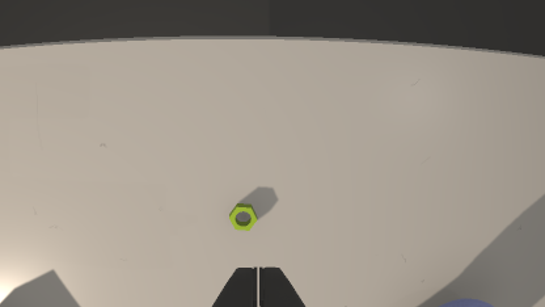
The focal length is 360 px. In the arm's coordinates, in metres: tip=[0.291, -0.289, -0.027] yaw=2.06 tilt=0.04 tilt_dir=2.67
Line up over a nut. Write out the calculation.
Nut: pixel (239, 223)
Spot straight below the gripper: (254, 219)
Error right in the picture: about -0.008 m
Error up in the picture: about -0.002 m
Picture right, in the arm's axes = (cos(yaw), sin(yaw)) = (cos(2.06), sin(2.06)) = (-0.470, 0.883)
Picture up, in the arm's axes = (-sin(yaw), cos(yaw)) = (-0.883, -0.470)
Move = error right * picture right + error up * picture up = -0.008 * (-0.470, 0.883) + (-0.002) * (-0.883, -0.470) = (0.006, -0.006) m
New position = tip + move = (0.291, -0.289) + (0.006, -0.006) = (0.297, -0.295) m
Length of the move = sqrt(0.006^2 + (-0.006)^2) = 0.008 m
Already lined up (within 0.02 m)? 0.008 < 0.02, so yes
